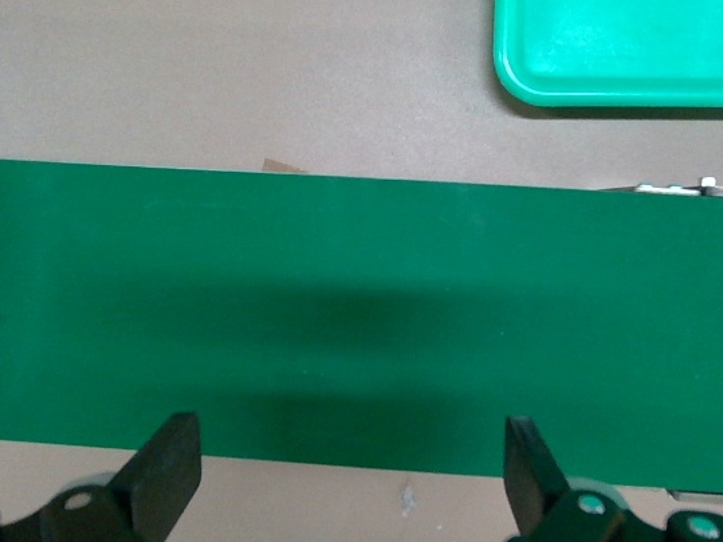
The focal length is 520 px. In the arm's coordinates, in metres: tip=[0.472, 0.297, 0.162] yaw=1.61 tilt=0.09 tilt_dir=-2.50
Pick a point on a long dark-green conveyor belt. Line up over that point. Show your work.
Long dark-green conveyor belt: pixel (362, 322)
Spot straight below the gripper: (378, 351)
Gap right in the picture ≈ -0.007 m
Gap up in the picture ≈ 0.014 m
Picture right, in the arm's axes = (cos(yaw), sin(yaw)) = (cos(1.61), sin(1.61)) = (-0.039, 0.999)
Picture up, in the arm's axes = (-sin(yaw), cos(yaw)) = (-0.999, -0.039)
Move = gap right · picture right + gap up · picture up = -0.007 · (-0.039, 0.999) + 0.014 · (-0.999, -0.039) = (-0.014, -0.008) m
New position = tip + move = (0.472, 0.297) + (-0.014, -0.008) = (0.458, 0.289) m
Distance to move = √((-0.014)² + (-0.008)²) = 0.016 m
Lined up before moving (within 0.02 m)? 0.016 < 0.02, so yes
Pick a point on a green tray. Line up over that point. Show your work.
Green tray: pixel (665, 11)
Spot straight below the gripper: (378, 351)
Gap right in the picture ≈ 0.173 m
Gap up in the picture ≈ 0.190 m
Picture right, in the arm's axes = (cos(yaw), sin(yaw)) = (cos(1.61), sin(1.61)) = (-0.039, 0.999)
Picture up, in the arm's axes = (-sin(yaw), cos(yaw)) = (-0.999, -0.039)
Move = gap right · picture right + gap up · picture up = 0.173 · (-0.039, 0.999) + 0.190 · (-0.999, -0.039) = (-0.197, 0.165) m
New position = tip + move = (0.472, 0.297) + (-0.197, 0.165) = (0.275, 0.462) m
Distance to move = √((-0.197)² + 0.165²) = 0.257 m
Lined up before moving (within 0.02 m)? 0.257 ≥ 0.02, so no
